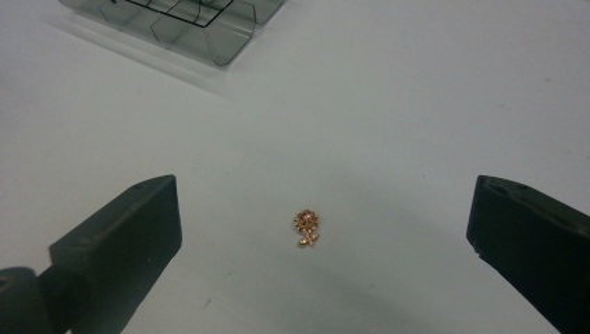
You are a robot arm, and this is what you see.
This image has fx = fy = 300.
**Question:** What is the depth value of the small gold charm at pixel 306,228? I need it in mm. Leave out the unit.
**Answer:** 184

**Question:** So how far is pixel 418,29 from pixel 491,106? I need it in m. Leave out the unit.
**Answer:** 0.098

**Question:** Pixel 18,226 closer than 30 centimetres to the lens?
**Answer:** Yes.

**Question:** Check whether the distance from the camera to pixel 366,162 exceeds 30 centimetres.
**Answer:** No.

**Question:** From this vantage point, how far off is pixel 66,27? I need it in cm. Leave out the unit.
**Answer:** 28.5

